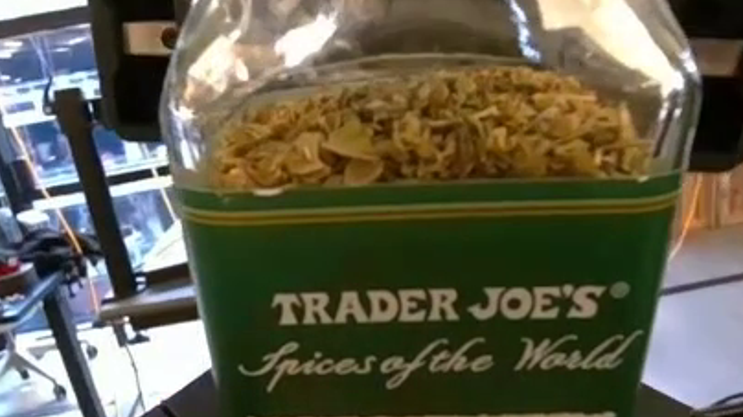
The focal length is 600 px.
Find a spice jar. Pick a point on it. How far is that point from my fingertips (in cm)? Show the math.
Where the fingertips would meet: at (404, 359), depth ≈ 11.0 cm
Spice jar: at (431, 90), depth ≈ 5.1 cm
Forward = object depth - fingertip depth = 5.1 - 11.0 = -5.9 cm
Right of the fingertips ≈ -0.3 cm
Down from the fingertips ≈ -3.3 cm
Distance = sqrt(forward^2 + right^2 + down^2) = sqrt((-5.9)^2 + (-0.3)^2 + (-3.3)^2) = 6.8 cm
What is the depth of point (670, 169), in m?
0.050
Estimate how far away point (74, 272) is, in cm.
218.9
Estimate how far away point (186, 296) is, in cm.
114.5
